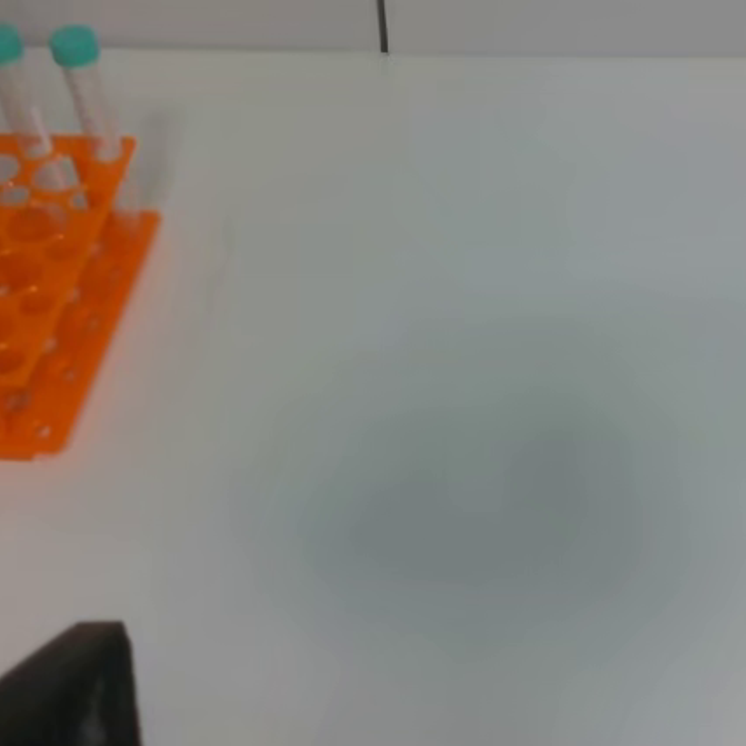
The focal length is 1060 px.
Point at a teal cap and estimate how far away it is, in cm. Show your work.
Pixel: (74, 44)
Edges: (51, 52), (97, 40)
Span in the image = sqrt((97 - 51)**2 + (52 - 40)**2) = 48 px
Real span ~ 2.1 cm
Depth = focal length * real span / span in the image = 1060 * 2.1 / 48 = 46.4 cm
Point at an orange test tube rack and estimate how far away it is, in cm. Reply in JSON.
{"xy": [23, 262], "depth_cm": 49.3}
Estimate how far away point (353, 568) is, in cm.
43.8
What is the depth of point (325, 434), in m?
0.486
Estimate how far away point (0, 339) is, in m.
0.467
